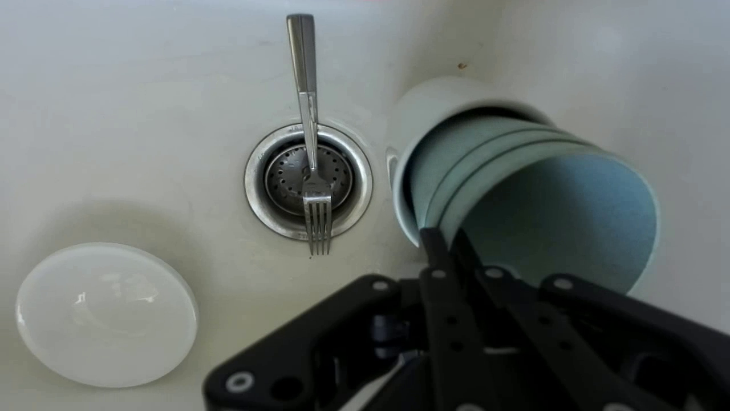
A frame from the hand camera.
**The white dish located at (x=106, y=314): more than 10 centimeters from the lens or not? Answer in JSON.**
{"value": true}

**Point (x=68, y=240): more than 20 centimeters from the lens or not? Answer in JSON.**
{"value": true}

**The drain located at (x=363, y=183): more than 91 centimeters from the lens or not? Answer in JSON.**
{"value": false}

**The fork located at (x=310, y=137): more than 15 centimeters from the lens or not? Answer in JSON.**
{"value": true}

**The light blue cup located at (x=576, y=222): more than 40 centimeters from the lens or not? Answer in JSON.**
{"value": false}

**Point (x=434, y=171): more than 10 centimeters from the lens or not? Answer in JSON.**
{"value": true}

